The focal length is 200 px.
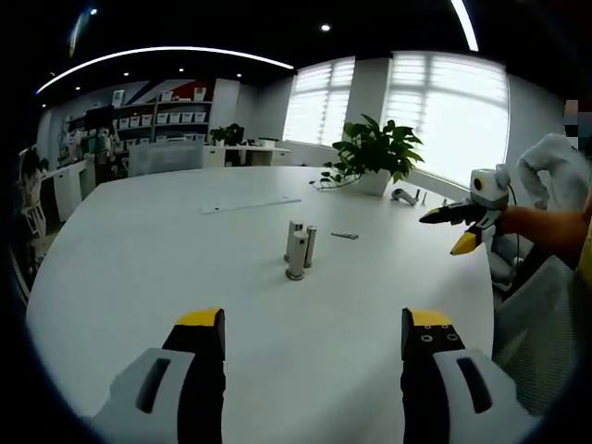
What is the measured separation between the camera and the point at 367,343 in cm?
17.2

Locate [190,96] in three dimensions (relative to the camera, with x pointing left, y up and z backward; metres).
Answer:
(3.049, 3.254, -3.432)

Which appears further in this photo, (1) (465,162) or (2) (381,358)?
(1) (465,162)

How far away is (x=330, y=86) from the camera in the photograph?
2.861 m

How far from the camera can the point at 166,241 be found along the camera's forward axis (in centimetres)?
26.8

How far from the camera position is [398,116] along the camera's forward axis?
6.889 feet

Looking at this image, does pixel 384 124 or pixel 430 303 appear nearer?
pixel 430 303

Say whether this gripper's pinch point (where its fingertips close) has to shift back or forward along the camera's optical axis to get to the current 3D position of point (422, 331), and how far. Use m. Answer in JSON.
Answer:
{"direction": "back", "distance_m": 0.039}

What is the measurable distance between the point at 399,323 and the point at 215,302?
219 mm

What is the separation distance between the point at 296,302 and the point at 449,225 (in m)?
0.739

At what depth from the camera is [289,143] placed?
3.811 meters

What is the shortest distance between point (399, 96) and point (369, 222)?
2.509 meters

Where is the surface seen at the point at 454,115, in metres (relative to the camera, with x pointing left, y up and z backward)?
(-1.680, 1.287, -1.543)

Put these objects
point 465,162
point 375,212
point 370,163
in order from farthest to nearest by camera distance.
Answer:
point 465,162 → point 370,163 → point 375,212

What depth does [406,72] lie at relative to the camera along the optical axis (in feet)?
5.941

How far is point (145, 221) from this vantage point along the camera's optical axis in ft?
1.013

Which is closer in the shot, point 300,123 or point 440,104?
point 440,104

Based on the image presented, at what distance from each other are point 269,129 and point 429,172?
12.348 ft

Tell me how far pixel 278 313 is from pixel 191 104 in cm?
537.5

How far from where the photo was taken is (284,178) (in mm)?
852

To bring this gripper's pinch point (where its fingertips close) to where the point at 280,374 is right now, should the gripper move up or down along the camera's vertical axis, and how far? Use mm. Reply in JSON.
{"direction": "down", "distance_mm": 69}

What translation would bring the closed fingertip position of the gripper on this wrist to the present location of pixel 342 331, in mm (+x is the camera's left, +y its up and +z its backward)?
(-31, -55, -70)

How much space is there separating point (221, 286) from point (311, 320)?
116 mm

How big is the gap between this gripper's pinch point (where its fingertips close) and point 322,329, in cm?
8.8

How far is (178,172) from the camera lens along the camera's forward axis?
74.9 cm

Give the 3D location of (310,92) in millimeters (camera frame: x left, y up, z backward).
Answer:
(7, 2630, -3243)

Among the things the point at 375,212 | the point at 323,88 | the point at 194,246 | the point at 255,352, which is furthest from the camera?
the point at 323,88
